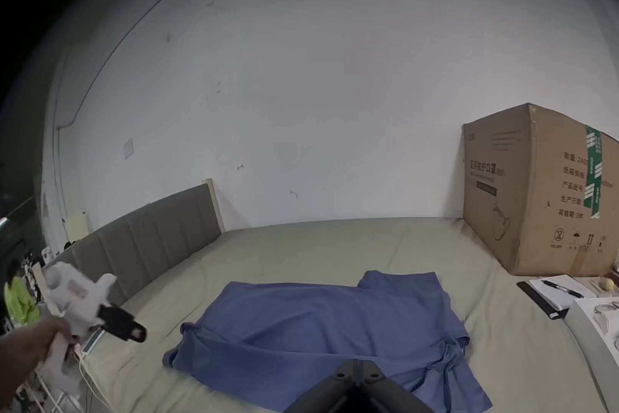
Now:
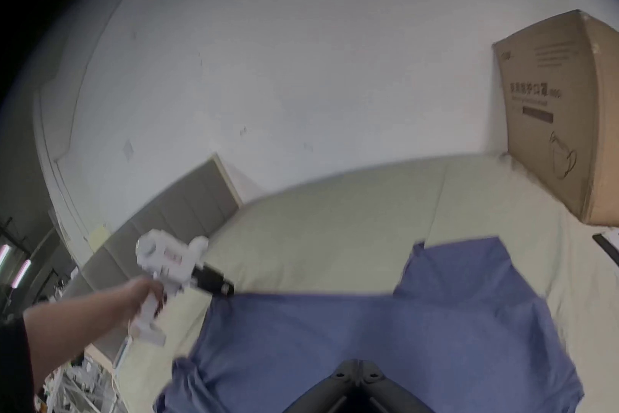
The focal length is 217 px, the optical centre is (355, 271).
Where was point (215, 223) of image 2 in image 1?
[199, 243]
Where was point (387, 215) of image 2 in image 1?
[352, 260]
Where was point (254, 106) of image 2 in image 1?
[255, 144]
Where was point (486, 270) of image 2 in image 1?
[421, 302]
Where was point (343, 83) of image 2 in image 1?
[334, 143]
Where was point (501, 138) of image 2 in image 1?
[458, 204]
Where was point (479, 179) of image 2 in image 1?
[431, 239]
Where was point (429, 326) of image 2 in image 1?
[375, 334]
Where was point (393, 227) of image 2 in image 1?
[356, 269]
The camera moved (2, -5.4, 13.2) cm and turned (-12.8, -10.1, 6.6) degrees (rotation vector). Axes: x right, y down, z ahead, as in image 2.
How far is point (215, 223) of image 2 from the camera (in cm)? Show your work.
Same point in image 1: (199, 243)
Lens distortion: too large to triangulate
Estimated depth ~ 103.8 cm
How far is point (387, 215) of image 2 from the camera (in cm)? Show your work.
Same point in image 1: (352, 260)
Lens distortion: small
With the camera's turn undone = (352, 260) rotated by (12.8, 10.1, -6.6) degrees = (387, 208)
Disparity in y = 208 - 215 = -7 px, too small to triangulate
Estimated depth ~ 53.3 cm
